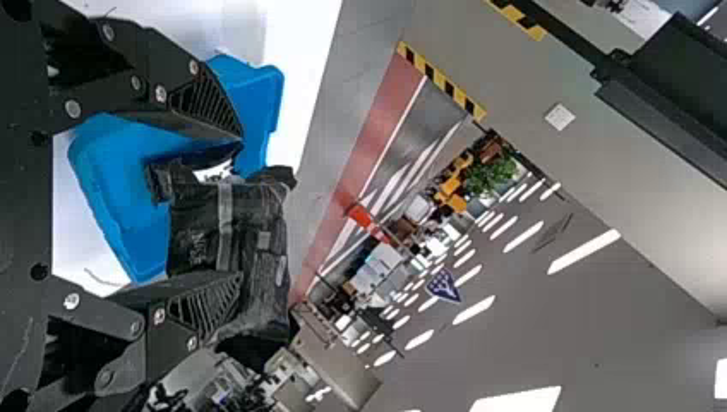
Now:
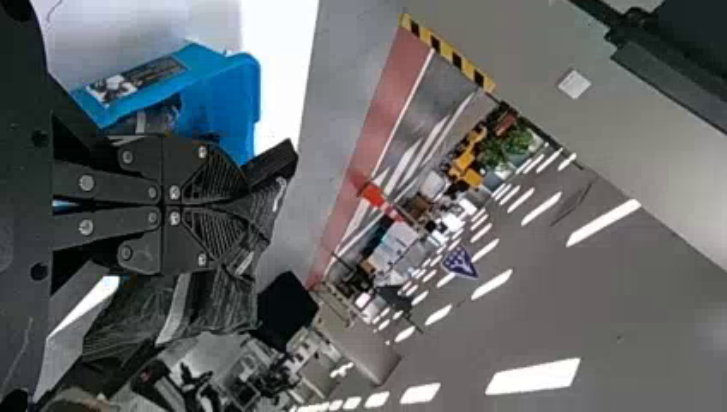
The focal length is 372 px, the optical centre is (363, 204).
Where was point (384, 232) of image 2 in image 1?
[369, 253]
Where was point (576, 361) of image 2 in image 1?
[557, 390]
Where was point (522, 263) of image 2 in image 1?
[504, 289]
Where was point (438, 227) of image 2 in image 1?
[421, 251]
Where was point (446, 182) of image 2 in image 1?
[431, 207]
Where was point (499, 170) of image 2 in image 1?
[483, 198]
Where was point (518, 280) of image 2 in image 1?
[500, 306]
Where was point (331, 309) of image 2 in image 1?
[312, 330]
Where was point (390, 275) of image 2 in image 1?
[371, 298]
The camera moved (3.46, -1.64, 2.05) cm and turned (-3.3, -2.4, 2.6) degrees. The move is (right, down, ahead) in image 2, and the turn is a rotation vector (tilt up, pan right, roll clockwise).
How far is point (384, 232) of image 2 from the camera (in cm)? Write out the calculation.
Same point in image 1: (369, 253)
Lens distortion: small
Without the rotation = (369, 253) rotated by (3.3, 2.4, -2.6) degrees = (386, 231)
Disparity in x = 386 − 384 = 2 px, too small to triangulate
Estimated depth ≈ 982.9 cm
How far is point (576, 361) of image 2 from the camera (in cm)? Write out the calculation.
Same point in image 1: (557, 390)
Lens distortion: small
Without the rotation = (557, 390) rotated by (3.3, 2.4, -2.6) degrees = (580, 359)
Disparity in x = 580 − 576 = 4 px, too small to triangulate
Estimated depth ≈ 302.1 cm
